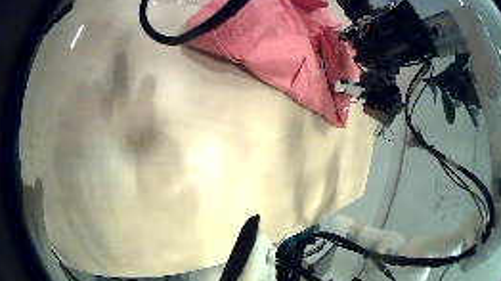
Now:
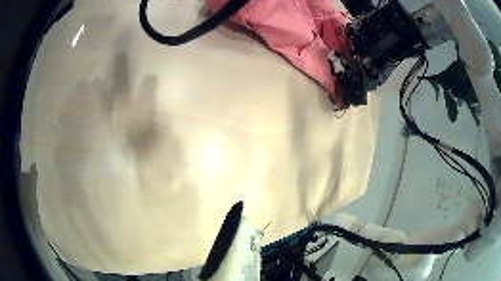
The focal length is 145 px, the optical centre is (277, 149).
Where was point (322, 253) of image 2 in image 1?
[320, 255]
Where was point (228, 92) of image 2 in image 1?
[226, 97]
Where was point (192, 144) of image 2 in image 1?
[190, 149]
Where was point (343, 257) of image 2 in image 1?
[341, 257]
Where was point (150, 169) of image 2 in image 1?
[149, 171]
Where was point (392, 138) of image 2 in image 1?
[391, 138]
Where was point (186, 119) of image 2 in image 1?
[184, 124]
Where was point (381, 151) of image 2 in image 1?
[379, 153]
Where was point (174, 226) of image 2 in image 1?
[174, 230]
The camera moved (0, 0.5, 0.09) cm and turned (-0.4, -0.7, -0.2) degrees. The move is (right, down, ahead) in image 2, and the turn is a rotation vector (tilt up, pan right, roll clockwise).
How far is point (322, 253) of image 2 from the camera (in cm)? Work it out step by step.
Match in image 1: (320, 255)
Lens distortion: too large to triangulate
Depth: about 103.4 cm
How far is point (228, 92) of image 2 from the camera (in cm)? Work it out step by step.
Match in image 1: (226, 97)
Lens distortion: small
Without the rotation = (226, 97) rotated by (0.4, 0.7, 0.2) degrees = (228, 96)
Shift in y = 96 - 92 = 4 px, too small to triangulate
Depth: about 18.9 cm
